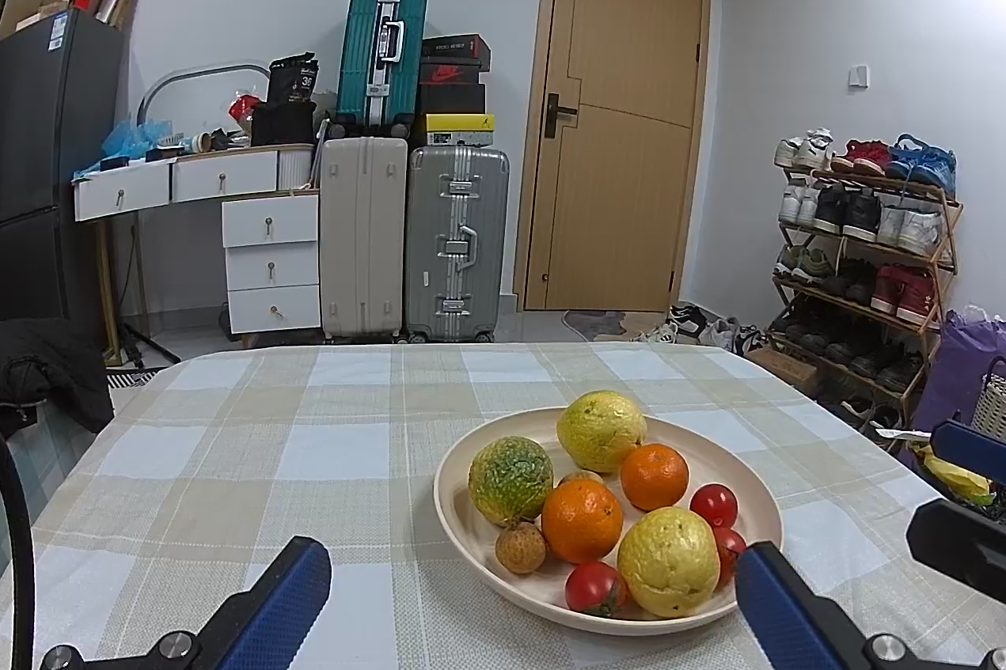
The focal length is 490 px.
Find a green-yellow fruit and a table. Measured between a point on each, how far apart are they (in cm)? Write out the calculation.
Green-yellow fruit: at (510, 480), depth ≈ 23.8 cm
Table: at (323, 459), depth ≈ 30.4 cm
Offset across the image ≈ 12.9 cm
Depth offset = 30.4 - 23.8 = 6.6 cm
Distance = √(offset across the image² + depth offset²) = √(12.9² + 6.6²) = 14.5 cm
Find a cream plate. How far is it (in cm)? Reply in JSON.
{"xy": [758, 506], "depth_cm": 26.8}
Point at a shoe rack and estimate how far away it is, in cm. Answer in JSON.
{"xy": [861, 261], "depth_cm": 129.9}
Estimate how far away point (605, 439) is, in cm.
29.2
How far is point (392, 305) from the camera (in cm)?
163.8
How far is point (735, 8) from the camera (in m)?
1.687
